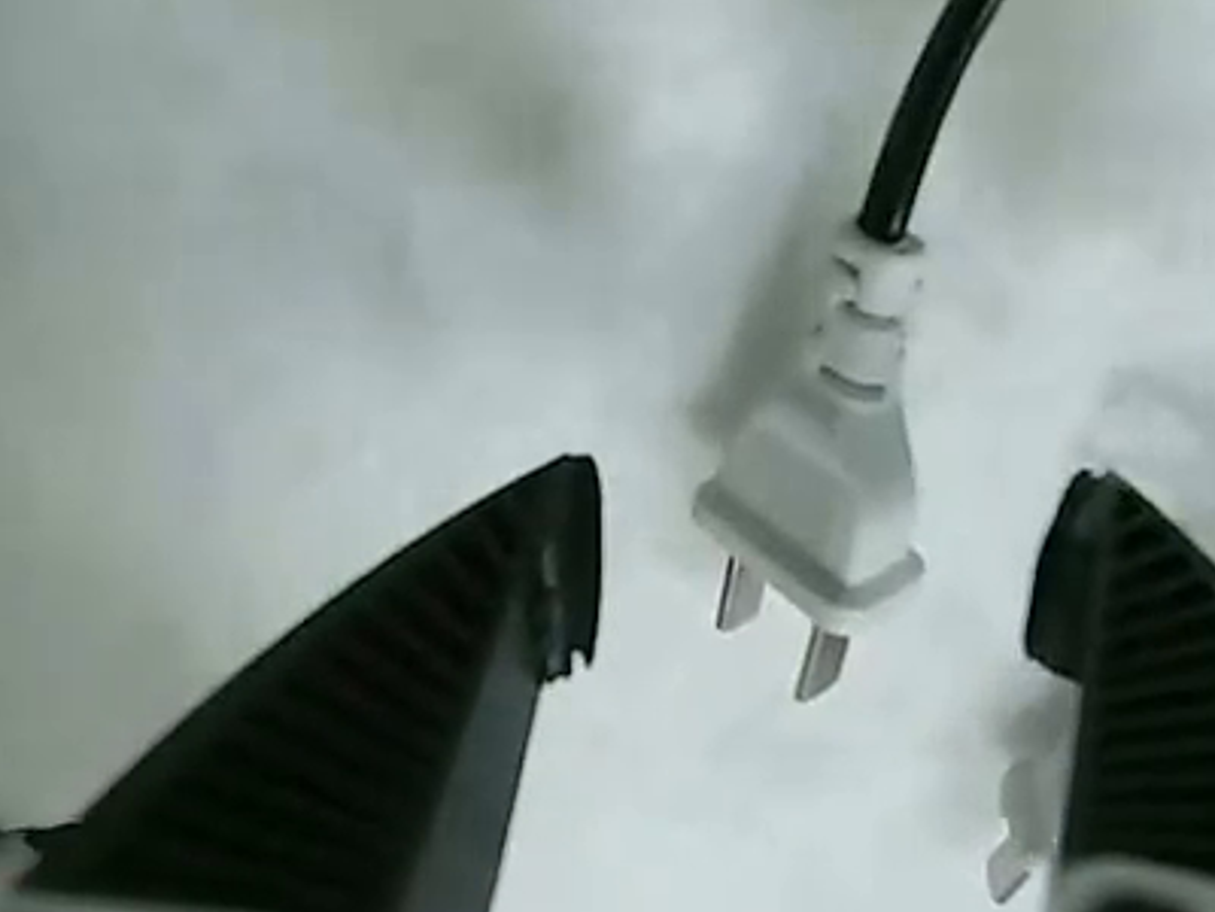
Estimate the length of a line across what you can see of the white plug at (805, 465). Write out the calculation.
Actual span ~ 2.0 cm
Opposite edges: (721, 465), (912, 465)
Span in pixels = 912 - 721 = 191 px
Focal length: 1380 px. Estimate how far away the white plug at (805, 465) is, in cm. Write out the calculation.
Depth = focal length * actual span / span in pixels = 1380 * 2.0 / 191 = 14.5 cm
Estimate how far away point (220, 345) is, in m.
0.15
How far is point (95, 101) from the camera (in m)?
0.14
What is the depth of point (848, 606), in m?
0.14
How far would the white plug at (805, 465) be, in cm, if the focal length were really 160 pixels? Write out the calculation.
Depth = focal length * actual span / span in pixels = 160 * 2.0 / 191 = 1.7 cm
